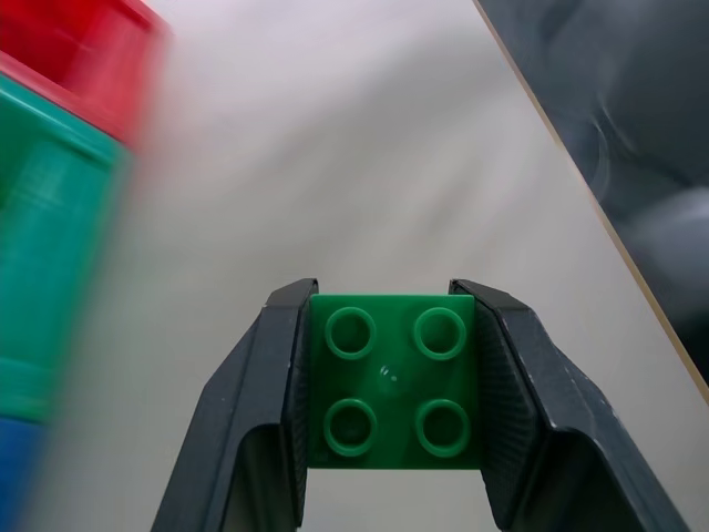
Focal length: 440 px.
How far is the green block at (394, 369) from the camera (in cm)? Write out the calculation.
True size ≈ 3.0 cm
Edge pixels: (394, 296), (394, 468)
Apparent size = 468 - 296 = 172 px
Depth = focal length · true size / apparent size = 440 · 3.0 / 172 = 7.7 cm
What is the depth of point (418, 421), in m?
0.075
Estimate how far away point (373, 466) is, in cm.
7.4
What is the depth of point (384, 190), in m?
0.217
